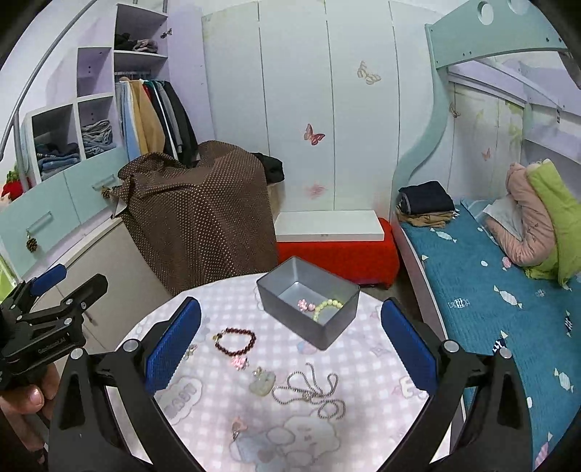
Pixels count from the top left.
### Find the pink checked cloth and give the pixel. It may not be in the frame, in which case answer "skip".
skip

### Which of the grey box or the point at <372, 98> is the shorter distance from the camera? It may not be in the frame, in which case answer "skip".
the grey box

